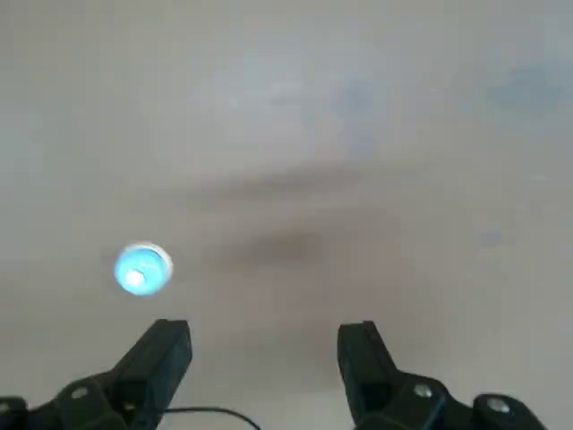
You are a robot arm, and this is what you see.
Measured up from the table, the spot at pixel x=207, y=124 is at 0 mm.
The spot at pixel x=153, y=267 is 27 mm above the table.
